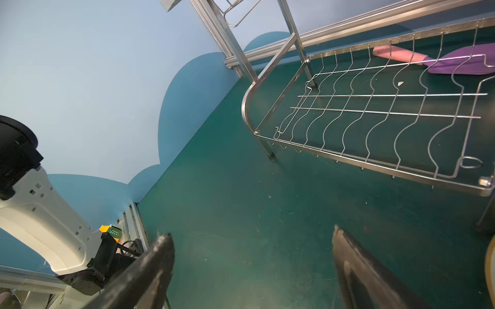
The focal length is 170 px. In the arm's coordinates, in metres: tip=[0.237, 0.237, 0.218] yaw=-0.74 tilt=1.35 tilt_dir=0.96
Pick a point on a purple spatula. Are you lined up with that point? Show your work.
Purple spatula: pixel (449, 65)
Going straight down, the gripper lands at: (335, 301)
Error right in the image ≈ 0.294 m
Error up in the image ≈ 0.260 m
Image right, in the arm's axes = (cos(yaw), sin(yaw)) = (cos(-0.74), sin(-0.74)) = (0.738, -0.674)
Image up, in the arm's axes = (-sin(yaw), cos(yaw)) = (0.674, 0.738)
Move = error right · image right + error up · image up = 0.294 · (0.738, -0.674) + 0.260 · (0.674, 0.738) = (0.392, -0.006) m
New position = tip + move = (0.237, 0.237) + (0.392, -0.006) = (0.629, 0.231) m
Distance to move = √(0.392² + (-0.006)²) = 0.392 m
Lined up (within 0.02 m)? 0.392 ≥ 0.02, so no
